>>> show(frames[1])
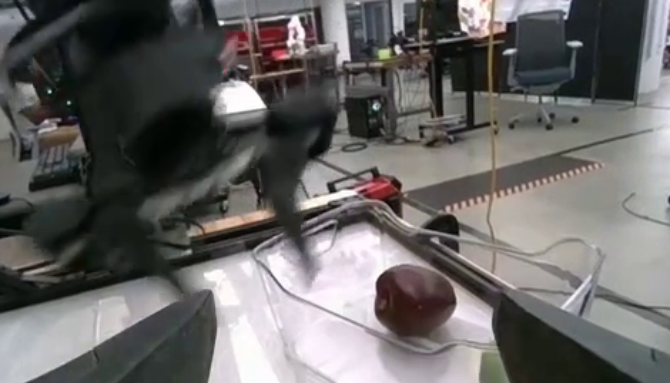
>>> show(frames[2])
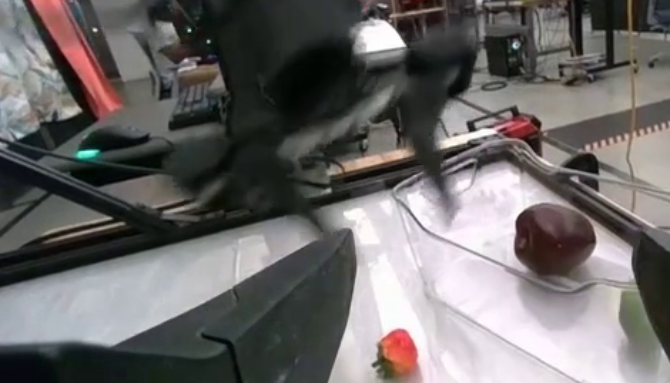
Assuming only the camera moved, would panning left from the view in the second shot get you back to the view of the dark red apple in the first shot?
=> no
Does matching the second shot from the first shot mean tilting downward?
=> yes
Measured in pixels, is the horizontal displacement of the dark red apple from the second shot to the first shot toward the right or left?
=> left
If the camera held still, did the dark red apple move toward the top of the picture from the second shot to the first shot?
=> no
